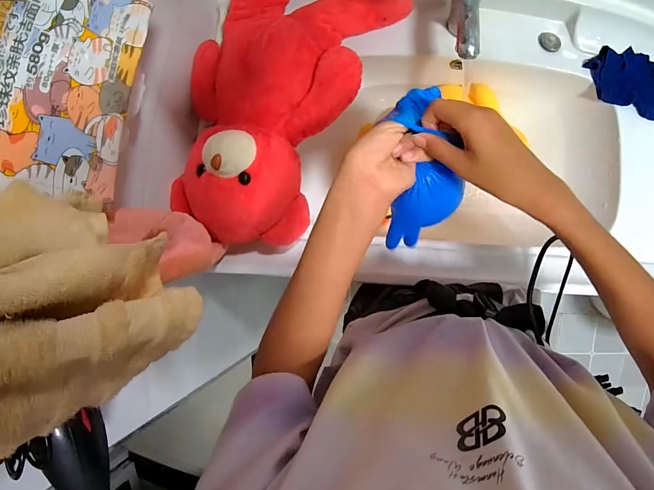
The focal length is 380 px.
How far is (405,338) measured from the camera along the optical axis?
1.042ft

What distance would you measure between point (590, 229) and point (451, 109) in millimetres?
142

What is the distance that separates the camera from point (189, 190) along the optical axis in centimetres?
49.7

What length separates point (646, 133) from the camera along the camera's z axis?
0.43m

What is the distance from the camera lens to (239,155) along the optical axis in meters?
0.46

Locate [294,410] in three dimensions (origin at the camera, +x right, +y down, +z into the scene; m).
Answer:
(-0.027, 0.121, 0.263)

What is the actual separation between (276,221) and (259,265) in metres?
0.08

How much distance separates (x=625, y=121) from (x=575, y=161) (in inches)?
4.49

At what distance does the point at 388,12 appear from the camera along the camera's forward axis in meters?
0.47

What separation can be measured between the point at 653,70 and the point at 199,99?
0.72m

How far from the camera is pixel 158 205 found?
50.6 centimetres

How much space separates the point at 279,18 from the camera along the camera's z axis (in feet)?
1.50

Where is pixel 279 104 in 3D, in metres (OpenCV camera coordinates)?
(-0.068, -0.185, 0.484)

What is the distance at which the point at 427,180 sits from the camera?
1.073 feet

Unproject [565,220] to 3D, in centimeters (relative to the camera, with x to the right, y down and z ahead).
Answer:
(17.2, -1.9, 23.9)

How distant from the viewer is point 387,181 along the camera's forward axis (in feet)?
0.98
